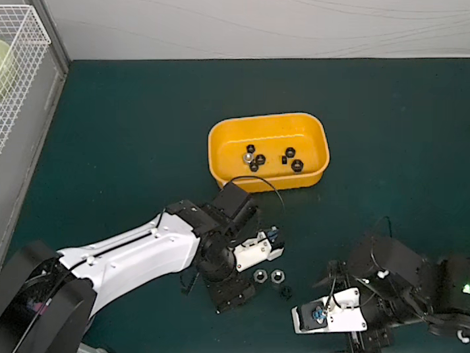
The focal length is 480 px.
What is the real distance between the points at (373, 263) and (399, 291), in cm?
5.7
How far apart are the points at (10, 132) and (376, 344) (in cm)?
59.0
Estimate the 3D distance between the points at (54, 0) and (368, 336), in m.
0.96
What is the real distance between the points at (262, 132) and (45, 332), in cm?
68.3
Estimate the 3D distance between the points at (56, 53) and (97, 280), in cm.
87.2
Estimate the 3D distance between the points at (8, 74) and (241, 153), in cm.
49.4
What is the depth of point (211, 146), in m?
1.00
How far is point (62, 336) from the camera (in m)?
0.43
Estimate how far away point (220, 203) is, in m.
0.72
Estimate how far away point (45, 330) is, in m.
0.43
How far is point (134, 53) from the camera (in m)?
1.24
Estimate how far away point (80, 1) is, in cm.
111.3
